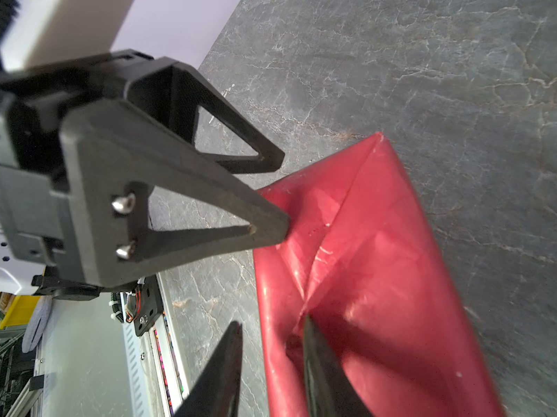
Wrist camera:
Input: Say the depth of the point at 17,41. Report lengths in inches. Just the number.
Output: 3
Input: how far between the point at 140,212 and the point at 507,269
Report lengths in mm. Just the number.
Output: 227
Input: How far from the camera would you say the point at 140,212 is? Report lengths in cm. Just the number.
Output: 9
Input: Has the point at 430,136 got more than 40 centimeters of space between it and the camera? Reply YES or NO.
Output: NO
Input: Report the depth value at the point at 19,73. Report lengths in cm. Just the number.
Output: 7
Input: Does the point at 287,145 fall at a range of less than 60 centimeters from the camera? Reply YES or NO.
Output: YES
